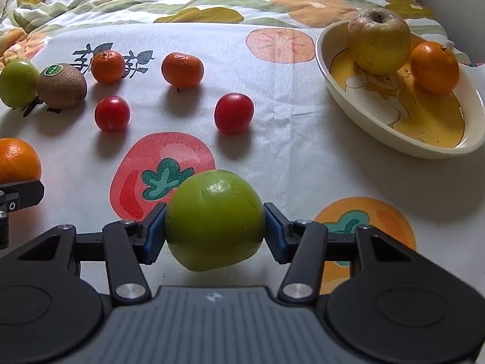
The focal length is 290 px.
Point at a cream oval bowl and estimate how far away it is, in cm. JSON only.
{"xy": [333, 41], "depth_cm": 26.8}
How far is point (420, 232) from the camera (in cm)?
16.1
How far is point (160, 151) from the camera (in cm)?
22.2
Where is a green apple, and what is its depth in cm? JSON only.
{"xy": [214, 220], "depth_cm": 11.1}
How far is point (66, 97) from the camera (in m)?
0.247
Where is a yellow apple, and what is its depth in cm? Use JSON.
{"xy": [379, 34], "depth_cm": 21.8}
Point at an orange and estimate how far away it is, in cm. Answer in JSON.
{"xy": [9, 160], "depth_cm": 15.8}
